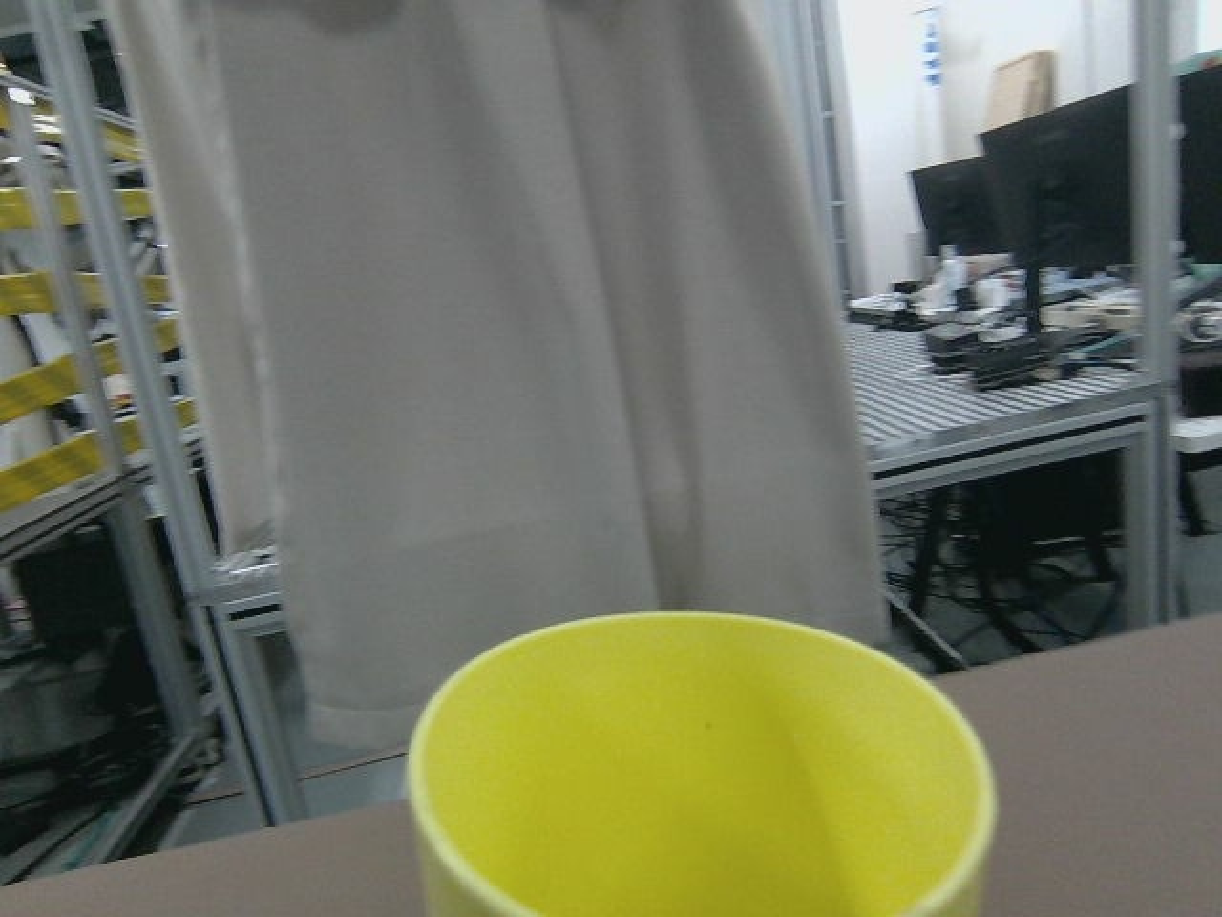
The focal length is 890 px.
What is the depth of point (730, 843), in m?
0.148
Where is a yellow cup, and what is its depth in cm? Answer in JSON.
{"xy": [655, 763], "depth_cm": 14.9}
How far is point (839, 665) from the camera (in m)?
0.135
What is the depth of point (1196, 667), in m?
0.444
